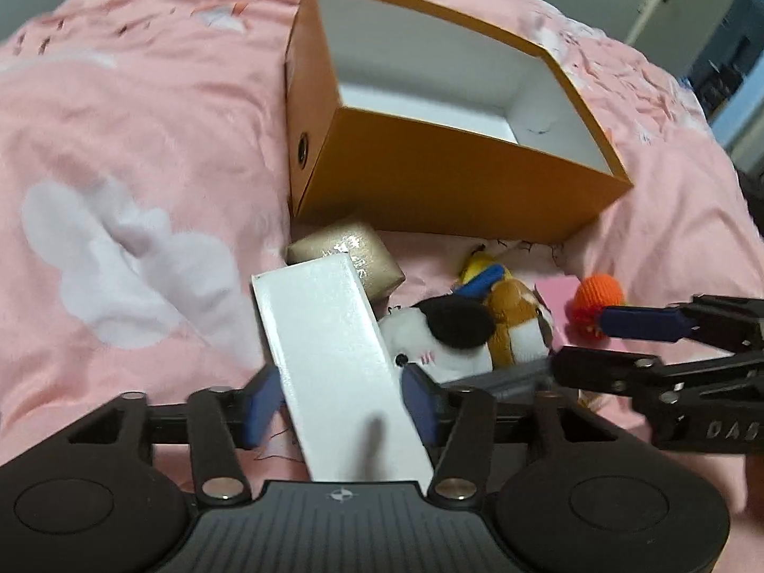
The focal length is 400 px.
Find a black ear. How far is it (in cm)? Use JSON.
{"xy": [461, 322], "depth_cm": 22.7}
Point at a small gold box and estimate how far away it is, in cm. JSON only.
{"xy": [355, 238], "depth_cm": 25.1}
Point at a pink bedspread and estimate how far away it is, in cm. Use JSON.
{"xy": [110, 162], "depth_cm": 18.6}
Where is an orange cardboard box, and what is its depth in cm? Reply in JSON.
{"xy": [514, 145], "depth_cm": 24.3}
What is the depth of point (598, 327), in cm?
25.4
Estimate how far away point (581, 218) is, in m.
0.350
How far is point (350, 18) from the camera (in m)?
0.335
